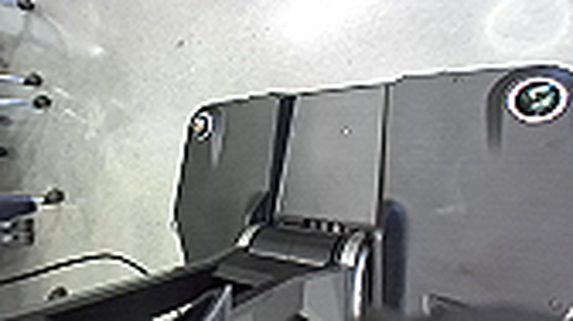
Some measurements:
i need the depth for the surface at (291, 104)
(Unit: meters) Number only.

0.595

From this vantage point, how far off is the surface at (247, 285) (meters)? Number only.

0.331

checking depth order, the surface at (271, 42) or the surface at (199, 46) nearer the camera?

surface at (271, 42)

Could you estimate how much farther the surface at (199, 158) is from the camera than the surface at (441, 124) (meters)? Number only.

0.210

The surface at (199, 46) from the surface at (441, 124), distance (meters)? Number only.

0.910

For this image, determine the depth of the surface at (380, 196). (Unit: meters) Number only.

0.457

